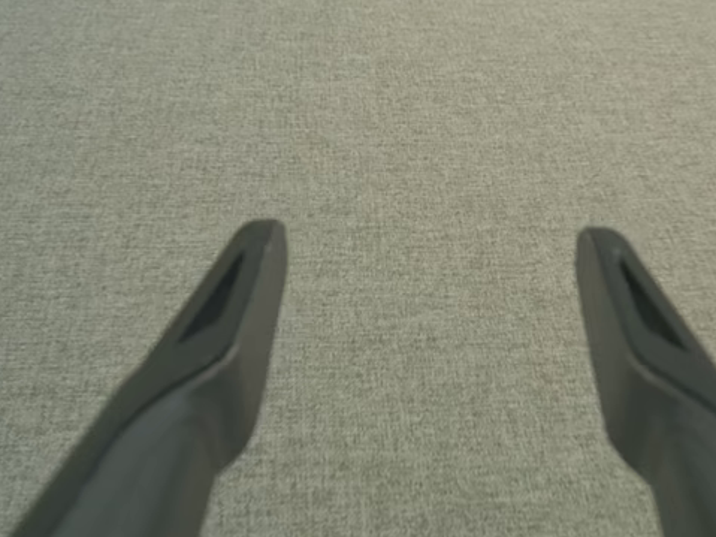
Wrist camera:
As far as I can tell, the spot at (559, 439) is 19.2 cm from the camera.
The range from the camera to the spot at (691, 234) is 23.6 cm.
The spot at (362, 213) appears at a camera distance of 23.7 cm.
Along the camera's viewing axis, the spot at (494, 193) is 24.5 cm out.
Measured from the camera, the farther of the spot at (520, 56) and the spot at (532, 262) is the spot at (520, 56).
Taking depth into account, the spot at (520, 56) and the spot at (703, 510) are 25.6 cm apart.
In this image, the depth of the spot at (703, 510) is roughly 7.2 cm.
